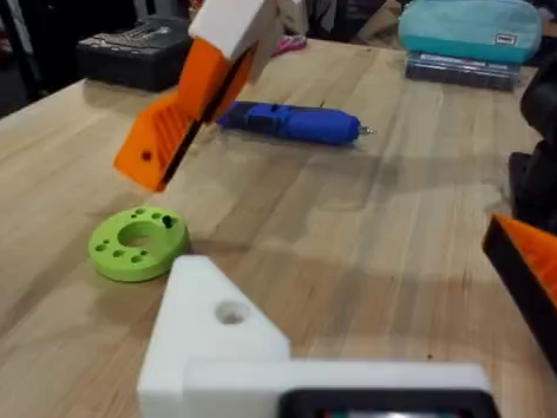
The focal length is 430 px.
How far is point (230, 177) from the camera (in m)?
0.52
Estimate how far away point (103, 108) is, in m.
0.66
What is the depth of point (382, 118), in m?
0.65
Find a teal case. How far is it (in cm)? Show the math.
Location: (482, 27)
Edges: (401, 16), (541, 34)
Apparent span = sqrt((541 - 401)^2 + (34 - 16)^2) = 141 px
Actual span ≈ 23.3 cm
Distance from the camera = focal length * actual span / apparent span = 430 * 23.3 / 141 = 71.1 cm
